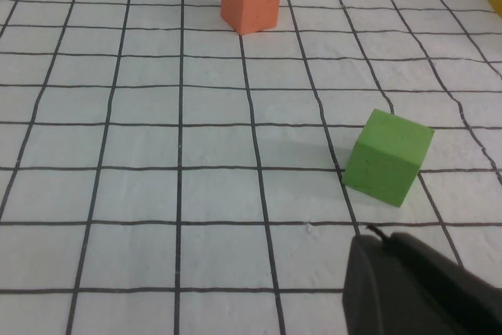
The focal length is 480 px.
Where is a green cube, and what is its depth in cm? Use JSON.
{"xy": [388, 156], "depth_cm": 26.0}
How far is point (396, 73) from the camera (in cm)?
37.5
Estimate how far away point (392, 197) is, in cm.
27.6
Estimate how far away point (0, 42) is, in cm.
38.7
